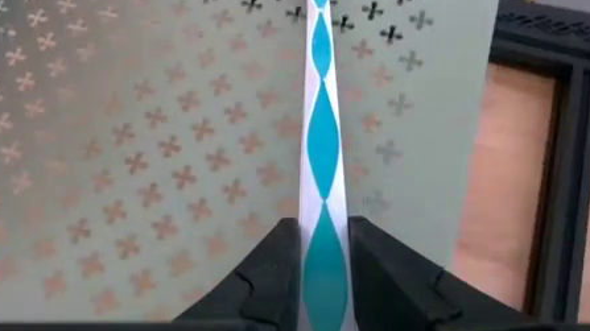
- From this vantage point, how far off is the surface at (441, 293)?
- Around 6.7 centimeters.
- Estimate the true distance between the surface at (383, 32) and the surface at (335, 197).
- Around 6.0 centimeters.
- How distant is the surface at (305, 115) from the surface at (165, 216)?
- Around 5.0 centimeters.
